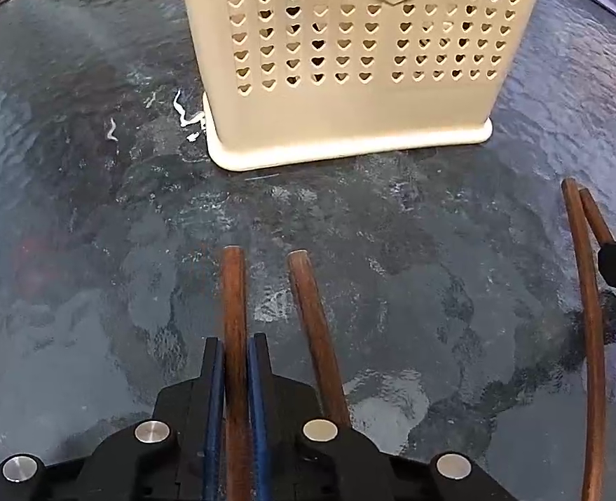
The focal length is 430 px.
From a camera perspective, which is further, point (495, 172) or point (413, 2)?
point (495, 172)

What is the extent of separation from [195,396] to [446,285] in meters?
0.096

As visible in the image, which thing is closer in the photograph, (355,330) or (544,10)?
(355,330)

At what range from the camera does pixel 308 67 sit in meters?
0.140

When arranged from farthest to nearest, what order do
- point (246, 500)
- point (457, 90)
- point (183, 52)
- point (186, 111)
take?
point (183, 52), point (186, 111), point (457, 90), point (246, 500)

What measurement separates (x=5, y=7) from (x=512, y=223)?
0.463 meters

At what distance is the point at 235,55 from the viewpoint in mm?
129

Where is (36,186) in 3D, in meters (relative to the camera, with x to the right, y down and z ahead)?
(-0.122, -0.029, 0.166)

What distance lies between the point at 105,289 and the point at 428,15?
14.9 cm

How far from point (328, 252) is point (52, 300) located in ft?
0.337

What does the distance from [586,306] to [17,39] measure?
400 mm

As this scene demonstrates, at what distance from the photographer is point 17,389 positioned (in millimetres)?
117

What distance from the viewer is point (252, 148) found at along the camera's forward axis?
0.549ft

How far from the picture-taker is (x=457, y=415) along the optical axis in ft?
0.403

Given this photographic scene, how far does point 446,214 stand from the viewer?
165mm

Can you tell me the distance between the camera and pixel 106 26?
0.252 metres

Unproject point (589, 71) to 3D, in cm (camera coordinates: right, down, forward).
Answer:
(21.3, -12.5, 24.7)

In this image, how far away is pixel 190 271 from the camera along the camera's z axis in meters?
0.146

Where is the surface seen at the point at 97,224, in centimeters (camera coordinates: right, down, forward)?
(-8.3, -1.0, 15.6)

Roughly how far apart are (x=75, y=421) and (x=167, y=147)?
0.401 ft

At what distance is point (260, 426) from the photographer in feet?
0.275

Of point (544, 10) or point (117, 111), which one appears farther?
point (544, 10)

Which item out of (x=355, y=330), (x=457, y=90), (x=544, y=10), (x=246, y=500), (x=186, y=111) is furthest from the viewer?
(x=544, y=10)
